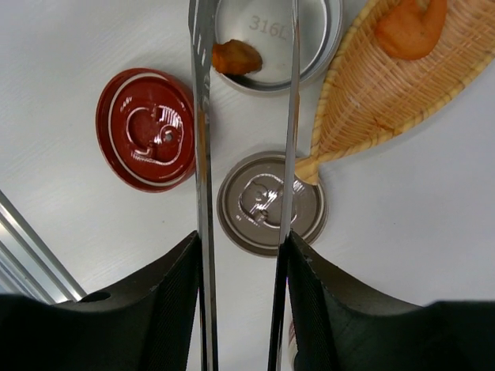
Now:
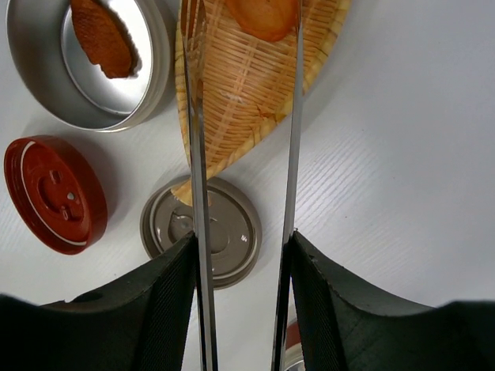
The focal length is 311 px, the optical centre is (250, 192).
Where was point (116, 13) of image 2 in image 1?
out of view
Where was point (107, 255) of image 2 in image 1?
[164, 200]
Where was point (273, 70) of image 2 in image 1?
[396, 93]
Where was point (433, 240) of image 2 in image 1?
[449, 259]
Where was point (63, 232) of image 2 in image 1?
[137, 168]
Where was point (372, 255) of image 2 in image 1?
[399, 260]
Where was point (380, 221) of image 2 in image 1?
[418, 234]
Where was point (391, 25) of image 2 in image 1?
[490, 92]
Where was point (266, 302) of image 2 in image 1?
hidden
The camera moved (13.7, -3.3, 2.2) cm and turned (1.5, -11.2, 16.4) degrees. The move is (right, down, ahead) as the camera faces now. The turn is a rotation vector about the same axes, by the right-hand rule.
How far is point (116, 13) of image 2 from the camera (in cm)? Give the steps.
Match in image 1: out of view, so can't triangulate
Depth ≈ 23.8 cm
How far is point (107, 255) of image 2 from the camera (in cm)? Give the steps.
Match in image 1: (164, 200)
Lens distortion: small
With the camera's turn undone = (164, 200) rotated by (-1.5, 11.2, -16.4) degrees = (233, 222)
Disparity in x = 233 - 107 = 126 px
Pixels from centre = 233 - 250 = -17 px
Depth = (focal length · move right - pixels from centre · move ahead) / disparity = (311 · 13.7 - (-17) · 2.2) / 126 = (4260.7 - (-37.4)) / 126 = 4298.1 / 126 = 34.1 cm
